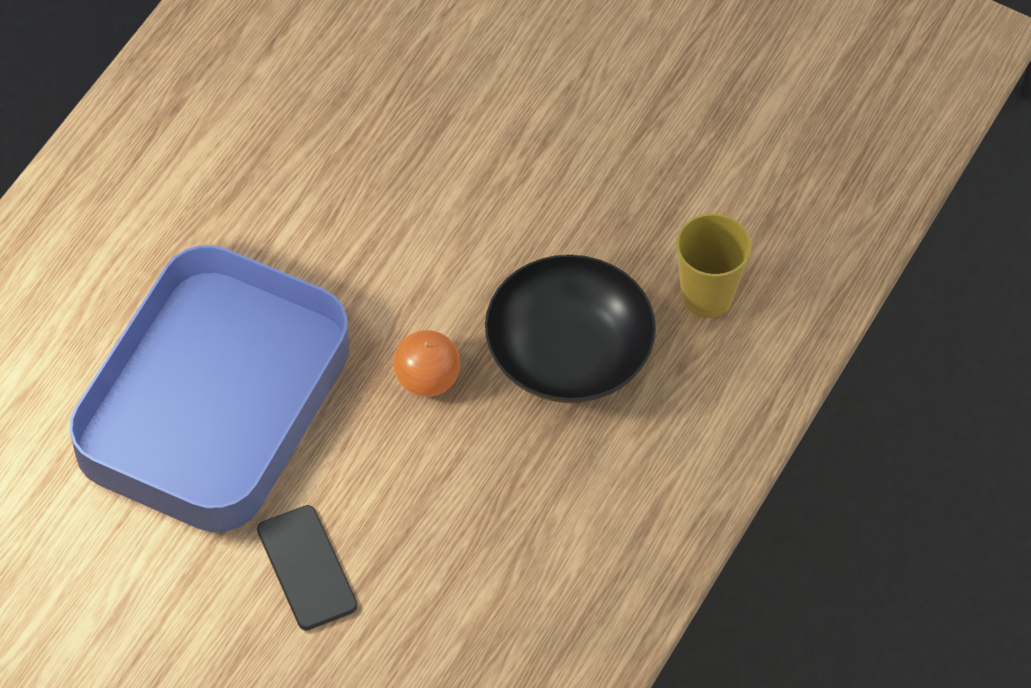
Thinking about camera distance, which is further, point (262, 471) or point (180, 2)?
point (180, 2)

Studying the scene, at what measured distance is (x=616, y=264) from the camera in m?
3.515

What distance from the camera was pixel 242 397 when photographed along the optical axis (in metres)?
3.411

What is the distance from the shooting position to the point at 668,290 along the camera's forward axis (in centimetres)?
349.7

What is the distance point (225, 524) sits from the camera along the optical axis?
10.858 feet

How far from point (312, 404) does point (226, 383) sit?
0.115m

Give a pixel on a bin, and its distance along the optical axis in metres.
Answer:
(210,387), 3.417 metres

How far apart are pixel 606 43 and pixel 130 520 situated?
87.6 centimetres

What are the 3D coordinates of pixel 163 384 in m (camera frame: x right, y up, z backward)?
(-0.411, -0.047, -3.419)

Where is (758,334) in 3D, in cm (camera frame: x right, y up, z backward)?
(28.7, 1.1, -346.6)

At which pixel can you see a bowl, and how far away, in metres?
[570,328], 3.463 metres

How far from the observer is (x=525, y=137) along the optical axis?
361.1 cm

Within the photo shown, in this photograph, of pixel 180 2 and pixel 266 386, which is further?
pixel 180 2

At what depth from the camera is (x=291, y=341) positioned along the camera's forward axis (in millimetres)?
3451

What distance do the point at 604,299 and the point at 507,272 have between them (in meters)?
0.126

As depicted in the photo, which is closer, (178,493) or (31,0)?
(178,493)

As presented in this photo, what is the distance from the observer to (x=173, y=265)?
11.317 feet

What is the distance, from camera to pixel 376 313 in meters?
3.476

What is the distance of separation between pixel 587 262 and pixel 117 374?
566 millimetres
